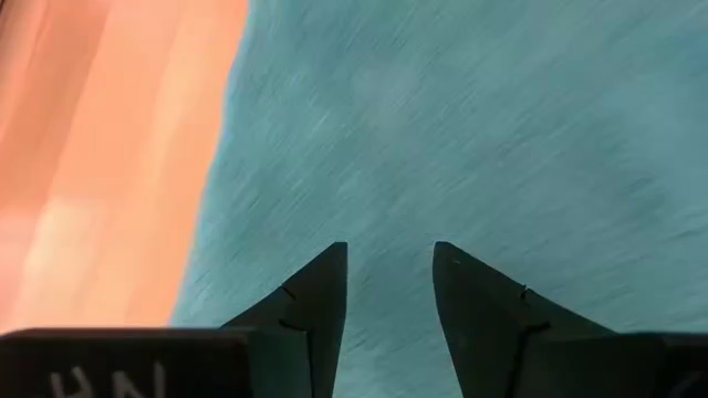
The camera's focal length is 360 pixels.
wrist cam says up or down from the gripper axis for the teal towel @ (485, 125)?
Up.
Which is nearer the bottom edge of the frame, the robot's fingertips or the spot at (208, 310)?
The spot at (208, 310).
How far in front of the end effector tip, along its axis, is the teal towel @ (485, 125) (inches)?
1.0 in.
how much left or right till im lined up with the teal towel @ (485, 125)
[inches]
Right: 1.3 in.
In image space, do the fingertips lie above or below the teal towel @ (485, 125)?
Below.
